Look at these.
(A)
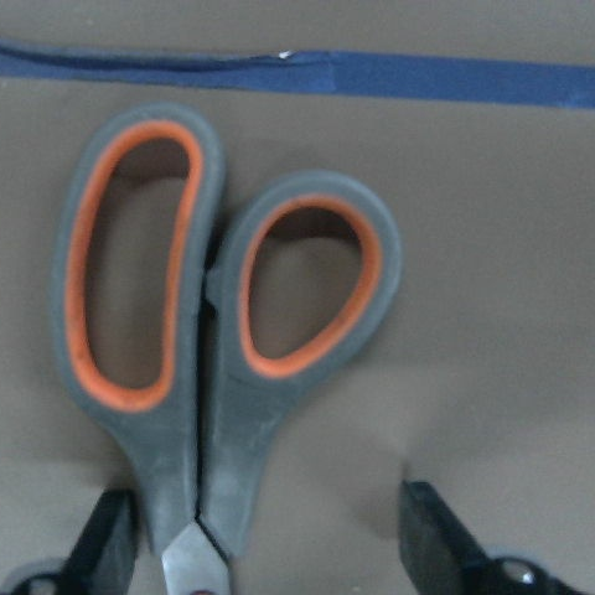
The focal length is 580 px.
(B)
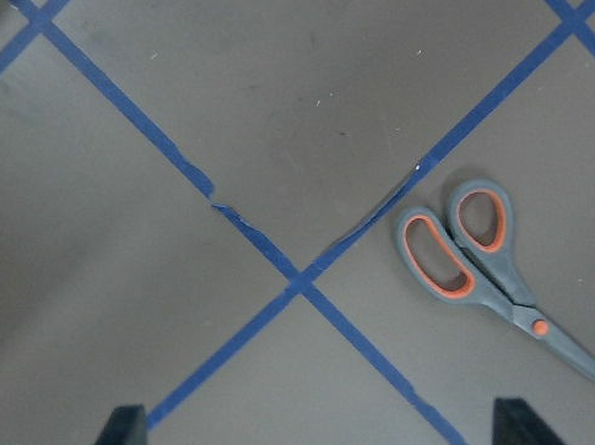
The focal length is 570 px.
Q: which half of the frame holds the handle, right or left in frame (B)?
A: right
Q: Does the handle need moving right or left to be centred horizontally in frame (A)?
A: right
